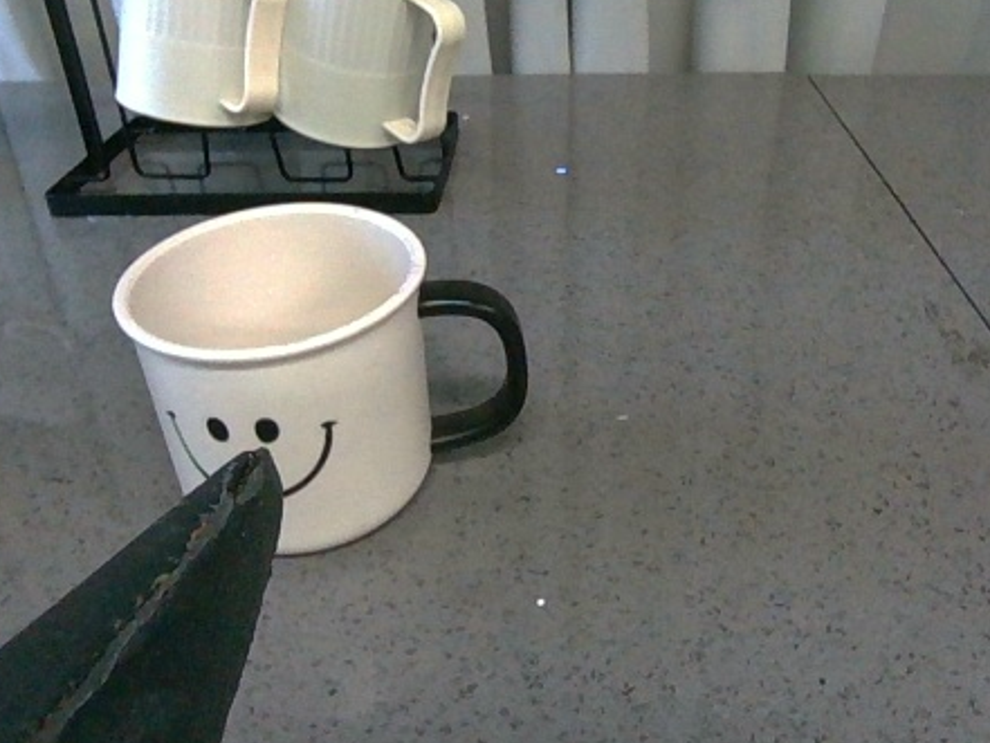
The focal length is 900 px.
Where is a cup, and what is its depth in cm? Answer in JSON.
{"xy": [275, 317], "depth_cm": 32.7}
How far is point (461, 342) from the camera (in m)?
0.401
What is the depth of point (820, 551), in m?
0.292
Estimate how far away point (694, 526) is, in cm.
30.3
